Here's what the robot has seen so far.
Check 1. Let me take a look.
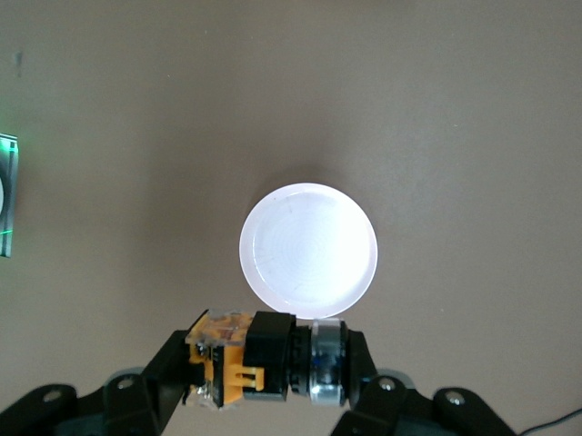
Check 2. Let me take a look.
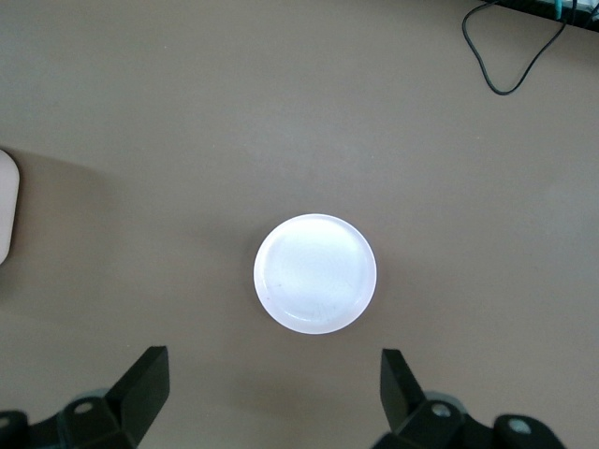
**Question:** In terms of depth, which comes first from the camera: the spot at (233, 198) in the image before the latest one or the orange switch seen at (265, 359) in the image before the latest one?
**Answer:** orange switch seen at (265, 359) in the image before the latest one

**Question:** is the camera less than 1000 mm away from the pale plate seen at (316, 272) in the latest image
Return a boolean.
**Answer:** true

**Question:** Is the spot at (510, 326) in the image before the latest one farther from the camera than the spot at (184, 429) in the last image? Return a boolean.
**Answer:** false

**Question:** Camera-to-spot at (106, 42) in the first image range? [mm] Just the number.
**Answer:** 496

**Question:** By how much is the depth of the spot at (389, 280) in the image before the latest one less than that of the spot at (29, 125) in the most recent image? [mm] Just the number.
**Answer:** 81

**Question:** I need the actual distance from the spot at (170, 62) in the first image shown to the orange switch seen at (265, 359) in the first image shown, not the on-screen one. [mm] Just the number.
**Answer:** 471

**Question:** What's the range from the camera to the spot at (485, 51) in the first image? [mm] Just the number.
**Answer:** 422

